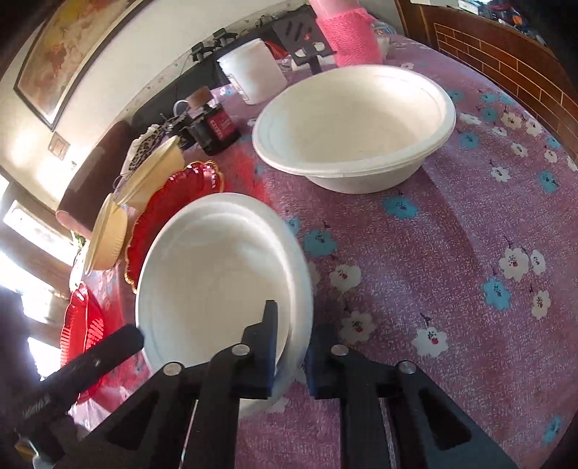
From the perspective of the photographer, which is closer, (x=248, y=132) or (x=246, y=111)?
(x=248, y=132)

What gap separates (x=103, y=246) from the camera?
24.3 centimetres

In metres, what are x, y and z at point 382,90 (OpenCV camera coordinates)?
(0.087, -0.143, 0.147)

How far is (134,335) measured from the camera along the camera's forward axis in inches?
4.50

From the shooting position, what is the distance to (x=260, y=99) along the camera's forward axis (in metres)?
0.310

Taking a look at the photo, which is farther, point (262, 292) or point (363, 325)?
point (262, 292)

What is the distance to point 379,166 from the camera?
0.096 meters

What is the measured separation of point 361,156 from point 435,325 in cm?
13.9

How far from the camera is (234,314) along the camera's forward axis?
0.475ft

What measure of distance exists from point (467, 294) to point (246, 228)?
140mm

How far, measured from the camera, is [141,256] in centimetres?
23.4

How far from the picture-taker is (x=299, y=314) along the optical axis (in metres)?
0.089

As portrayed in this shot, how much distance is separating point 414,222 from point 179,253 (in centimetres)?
16.5

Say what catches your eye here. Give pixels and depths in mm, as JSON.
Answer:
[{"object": "purple flowered tablecloth", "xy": [452, 289], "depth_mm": 101}]

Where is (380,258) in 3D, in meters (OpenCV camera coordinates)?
(0.060, 0.006, 0.130)

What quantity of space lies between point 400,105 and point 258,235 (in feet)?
0.541

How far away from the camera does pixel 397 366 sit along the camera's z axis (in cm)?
6.7

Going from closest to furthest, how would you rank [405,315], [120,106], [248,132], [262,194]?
[405,315], [262,194], [248,132], [120,106]
